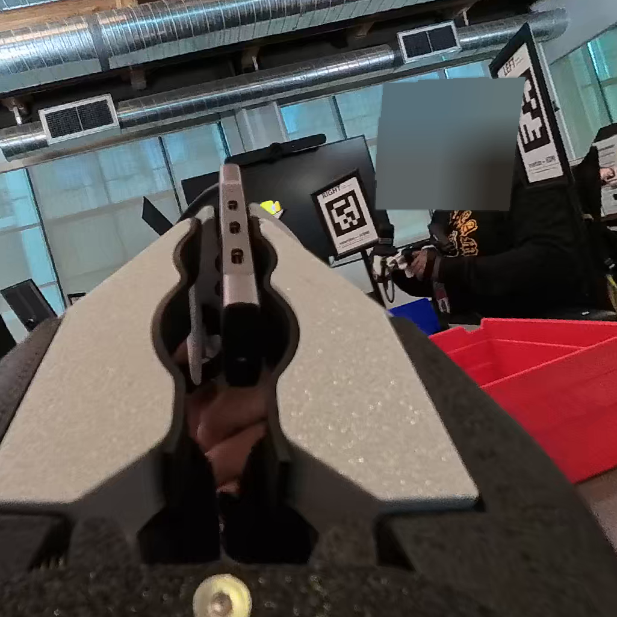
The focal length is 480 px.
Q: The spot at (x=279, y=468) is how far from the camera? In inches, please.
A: 3 inches.
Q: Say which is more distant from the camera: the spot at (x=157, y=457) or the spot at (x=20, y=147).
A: The spot at (x=20, y=147).
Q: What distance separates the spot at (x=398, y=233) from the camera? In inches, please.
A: 200 inches.
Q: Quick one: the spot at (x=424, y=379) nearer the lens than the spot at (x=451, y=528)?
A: No.
